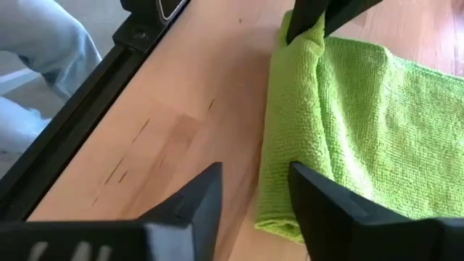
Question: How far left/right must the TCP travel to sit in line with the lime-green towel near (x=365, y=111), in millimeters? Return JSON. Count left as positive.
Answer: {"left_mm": -72}

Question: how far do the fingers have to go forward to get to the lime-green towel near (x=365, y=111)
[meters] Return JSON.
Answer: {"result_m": 0.047}

